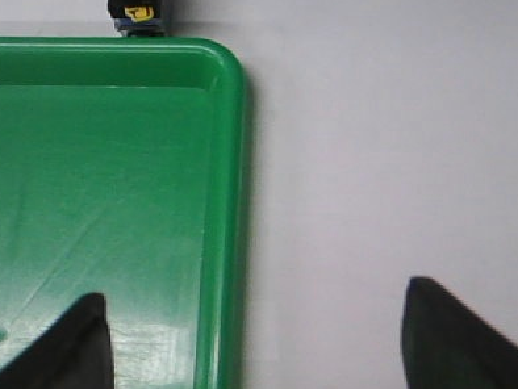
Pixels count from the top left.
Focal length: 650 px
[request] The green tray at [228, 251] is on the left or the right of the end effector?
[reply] left
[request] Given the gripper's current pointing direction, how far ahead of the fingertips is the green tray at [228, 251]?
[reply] 19.4 cm
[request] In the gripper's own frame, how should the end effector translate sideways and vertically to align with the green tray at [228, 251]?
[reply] 1.5 cm left; 8.9 cm down
